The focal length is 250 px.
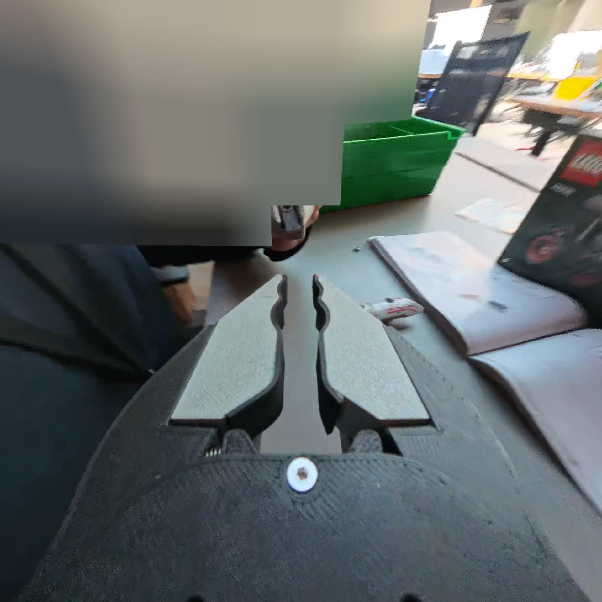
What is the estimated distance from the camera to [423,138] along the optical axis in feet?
1.238

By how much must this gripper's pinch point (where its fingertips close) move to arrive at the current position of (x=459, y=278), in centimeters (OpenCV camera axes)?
(18.0, -1.2, 13.2)

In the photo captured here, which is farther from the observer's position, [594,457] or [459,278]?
[459,278]

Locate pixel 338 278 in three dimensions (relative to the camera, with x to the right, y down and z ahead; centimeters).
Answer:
(4.4, -2.6, 29.6)

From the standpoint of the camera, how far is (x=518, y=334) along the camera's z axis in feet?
0.728

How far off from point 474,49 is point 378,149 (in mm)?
1572

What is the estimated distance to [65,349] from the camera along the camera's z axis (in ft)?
0.582

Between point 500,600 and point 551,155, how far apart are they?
15.842ft

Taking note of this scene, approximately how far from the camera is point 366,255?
33.0 centimetres

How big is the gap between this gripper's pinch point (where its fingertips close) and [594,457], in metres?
0.216

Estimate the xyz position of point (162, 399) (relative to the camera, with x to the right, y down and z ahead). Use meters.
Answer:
(-0.037, 0.027, 0.068)

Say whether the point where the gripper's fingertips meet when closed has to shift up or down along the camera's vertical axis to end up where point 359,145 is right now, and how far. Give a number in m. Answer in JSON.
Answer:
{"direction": "up", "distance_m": 0.202}

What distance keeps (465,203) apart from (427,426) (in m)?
0.501

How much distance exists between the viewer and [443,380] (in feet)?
0.244

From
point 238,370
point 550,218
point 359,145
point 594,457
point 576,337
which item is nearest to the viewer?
point 238,370

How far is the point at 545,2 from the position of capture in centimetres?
418.3

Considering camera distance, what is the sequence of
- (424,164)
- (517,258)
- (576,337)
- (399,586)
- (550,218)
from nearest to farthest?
(399,586), (576,337), (550,218), (517,258), (424,164)

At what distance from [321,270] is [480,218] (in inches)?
11.50

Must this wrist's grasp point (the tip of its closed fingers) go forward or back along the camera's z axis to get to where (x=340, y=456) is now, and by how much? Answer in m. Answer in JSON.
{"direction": "back", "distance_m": 0.100}

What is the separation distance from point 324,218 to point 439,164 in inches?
8.58

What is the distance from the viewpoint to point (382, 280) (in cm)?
29.2

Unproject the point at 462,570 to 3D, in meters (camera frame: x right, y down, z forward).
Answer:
(0.025, 0.041, 0.039)

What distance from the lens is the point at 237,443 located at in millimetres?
58

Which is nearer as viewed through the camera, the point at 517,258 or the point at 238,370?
the point at 238,370

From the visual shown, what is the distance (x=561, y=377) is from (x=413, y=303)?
0.114 m

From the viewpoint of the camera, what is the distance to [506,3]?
4.393 metres

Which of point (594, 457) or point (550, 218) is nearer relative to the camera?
point (594, 457)
